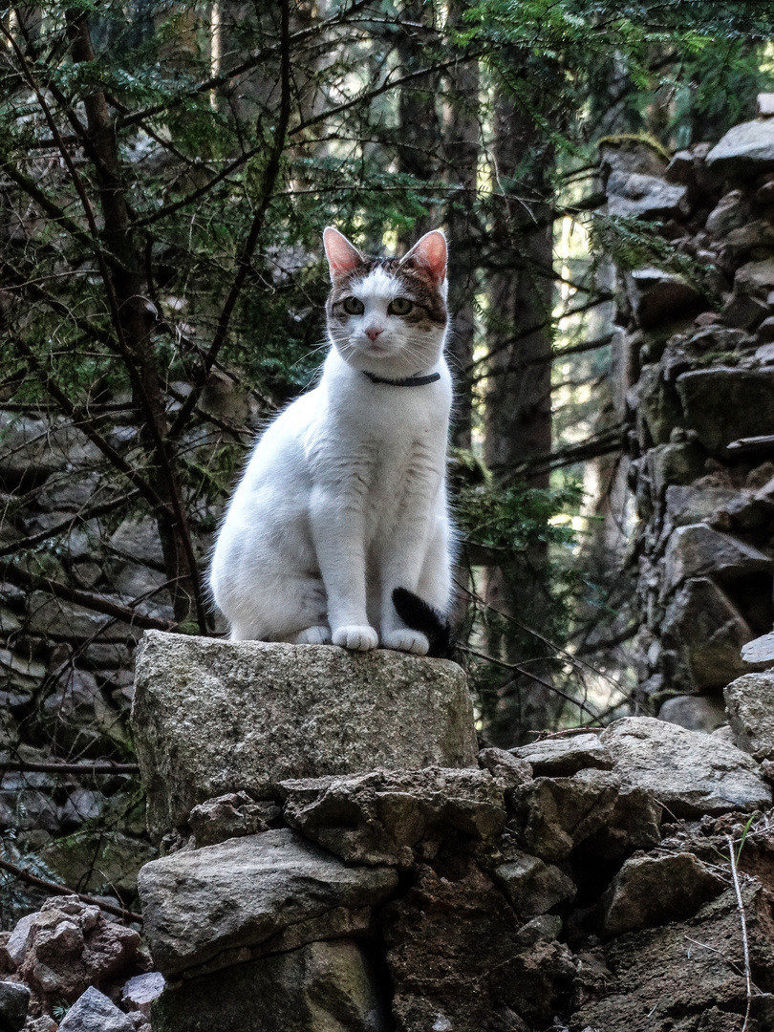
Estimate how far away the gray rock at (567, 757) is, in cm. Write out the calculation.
Endpoints: (514, 756), (601, 743)
Real size ≈ 24.3 cm
Size in the image = √((601 - 514)² + (756 - 743)²) = 88 px
Focal length ≈ 950 px
Depth = focal length × real size / size in the image = 950 × 24.3 / 88 = 262.3 cm
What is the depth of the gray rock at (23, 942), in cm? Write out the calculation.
Endpoints: (37, 912), (16, 965)
Real size ≈ 16.6 cm
Size in the image = √((37 - 16)² + (965 - 912)²) = 57 px
Depth = focal length × real size / size in the image = 950 × 16.6 / 57 = 276.7 cm
